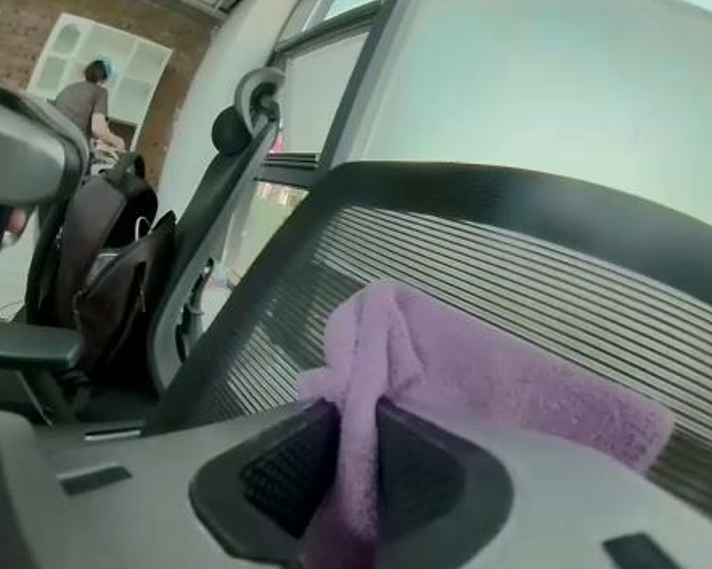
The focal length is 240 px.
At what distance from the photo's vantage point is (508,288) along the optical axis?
129 millimetres

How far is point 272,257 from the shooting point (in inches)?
8.04

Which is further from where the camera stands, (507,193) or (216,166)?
(216,166)

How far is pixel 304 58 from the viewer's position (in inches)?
42.92

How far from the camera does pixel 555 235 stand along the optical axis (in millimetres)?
116

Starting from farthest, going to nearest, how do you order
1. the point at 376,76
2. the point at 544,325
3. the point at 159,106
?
1. the point at 159,106
2. the point at 376,76
3. the point at 544,325

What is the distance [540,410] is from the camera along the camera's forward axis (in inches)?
3.91

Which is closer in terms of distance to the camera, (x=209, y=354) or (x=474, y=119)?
(x=209, y=354)

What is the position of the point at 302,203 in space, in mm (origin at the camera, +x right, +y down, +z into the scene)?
(-50, -77, 219)

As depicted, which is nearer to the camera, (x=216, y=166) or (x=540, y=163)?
(x=540, y=163)

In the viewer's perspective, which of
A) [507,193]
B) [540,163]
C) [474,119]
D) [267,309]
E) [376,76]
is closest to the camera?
[507,193]

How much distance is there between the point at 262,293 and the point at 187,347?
50.3 cm

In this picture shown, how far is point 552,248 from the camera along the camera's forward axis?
0.116 m

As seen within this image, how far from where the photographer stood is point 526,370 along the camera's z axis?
10.7cm

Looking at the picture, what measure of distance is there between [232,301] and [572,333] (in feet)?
0.785

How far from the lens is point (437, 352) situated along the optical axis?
0.390ft

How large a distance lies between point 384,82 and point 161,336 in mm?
1028

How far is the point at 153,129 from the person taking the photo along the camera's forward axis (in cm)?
151.8

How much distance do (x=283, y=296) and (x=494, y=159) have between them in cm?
66.3

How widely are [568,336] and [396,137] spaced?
83.3 centimetres

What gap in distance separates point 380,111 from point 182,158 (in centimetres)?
135.9

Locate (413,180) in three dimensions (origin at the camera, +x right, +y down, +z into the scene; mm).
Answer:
(45, -80, 176)

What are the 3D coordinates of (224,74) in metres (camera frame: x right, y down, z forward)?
(-0.751, -1.192, 1.013)
